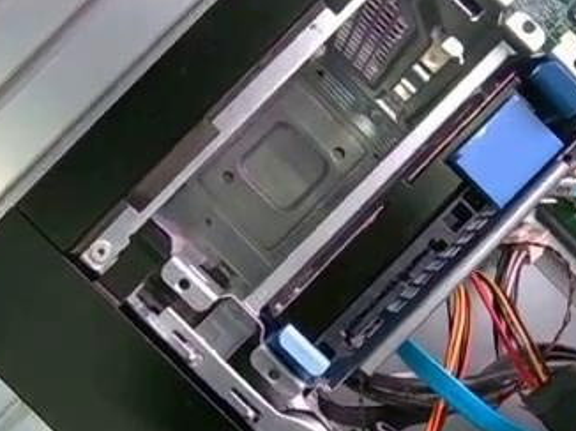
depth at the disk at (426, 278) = 21.1 centimeters
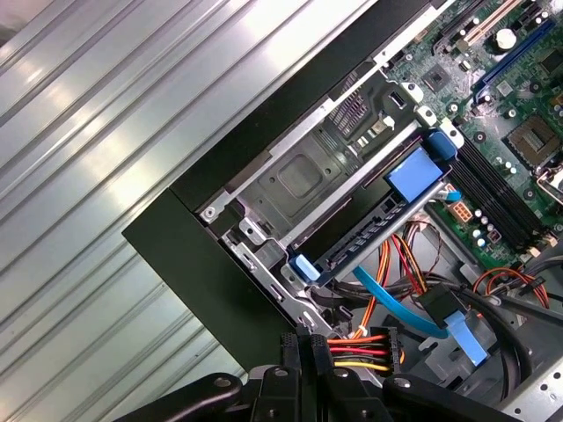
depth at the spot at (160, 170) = 36.0 centimeters
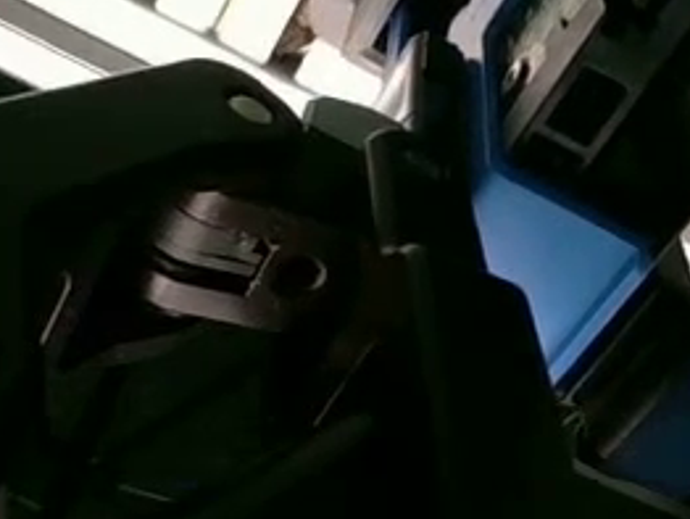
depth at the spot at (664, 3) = 11.3 centimeters
